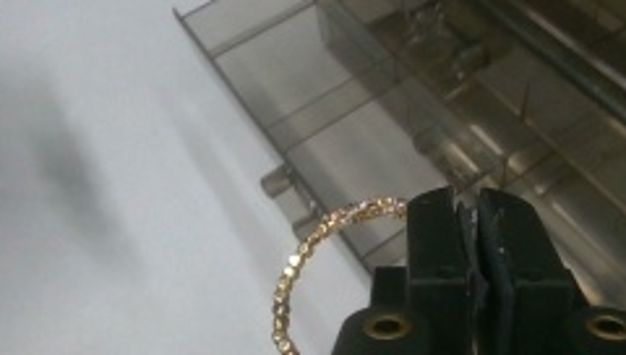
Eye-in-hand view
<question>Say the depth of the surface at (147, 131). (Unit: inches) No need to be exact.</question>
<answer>About 12 in.</answer>
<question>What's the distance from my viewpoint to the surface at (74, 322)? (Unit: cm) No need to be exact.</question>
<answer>Around 25 cm.</answer>
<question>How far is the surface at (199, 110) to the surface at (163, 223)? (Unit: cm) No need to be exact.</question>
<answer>About 7 cm, straight-line.</answer>
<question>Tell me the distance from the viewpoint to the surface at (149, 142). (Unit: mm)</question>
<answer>The depth is 309 mm.</answer>
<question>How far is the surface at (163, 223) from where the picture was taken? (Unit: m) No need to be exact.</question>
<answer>The camera is 0.28 m from the surface at (163, 223).</answer>
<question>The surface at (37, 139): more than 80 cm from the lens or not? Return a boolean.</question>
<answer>False</answer>
